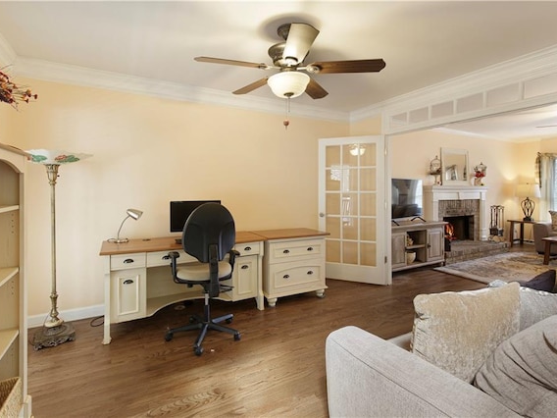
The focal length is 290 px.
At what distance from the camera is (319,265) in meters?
3.48

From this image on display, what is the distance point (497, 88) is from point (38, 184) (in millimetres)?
4506

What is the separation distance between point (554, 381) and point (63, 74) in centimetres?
380

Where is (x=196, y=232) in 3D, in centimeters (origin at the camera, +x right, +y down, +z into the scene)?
(-67, 19, 229)

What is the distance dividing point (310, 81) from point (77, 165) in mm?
2345

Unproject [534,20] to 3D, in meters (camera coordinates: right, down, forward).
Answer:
(1.82, -1.35, 2.12)

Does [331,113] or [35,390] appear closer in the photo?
[35,390]

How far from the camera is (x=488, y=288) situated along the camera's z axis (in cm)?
132

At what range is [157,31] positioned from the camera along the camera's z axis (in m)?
2.15

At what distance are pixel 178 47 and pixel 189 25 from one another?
365 mm

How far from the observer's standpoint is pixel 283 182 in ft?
13.0

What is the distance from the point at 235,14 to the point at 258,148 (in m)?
1.88

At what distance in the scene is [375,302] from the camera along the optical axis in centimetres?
334

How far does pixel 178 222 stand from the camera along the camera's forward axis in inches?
113

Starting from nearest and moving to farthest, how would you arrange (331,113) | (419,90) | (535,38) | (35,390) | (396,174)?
(35,390) < (535,38) < (419,90) < (331,113) < (396,174)

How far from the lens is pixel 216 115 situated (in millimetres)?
3424

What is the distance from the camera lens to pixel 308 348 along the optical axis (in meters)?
2.33

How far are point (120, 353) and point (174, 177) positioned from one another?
1789 millimetres

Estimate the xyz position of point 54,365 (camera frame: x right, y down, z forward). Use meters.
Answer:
(-1.64, 1.15, 2.04)

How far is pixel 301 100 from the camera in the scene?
3.84 m

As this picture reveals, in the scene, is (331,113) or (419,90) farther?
(331,113)

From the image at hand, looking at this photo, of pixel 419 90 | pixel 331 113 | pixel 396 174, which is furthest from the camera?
pixel 396 174

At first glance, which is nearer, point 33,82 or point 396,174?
point 33,82
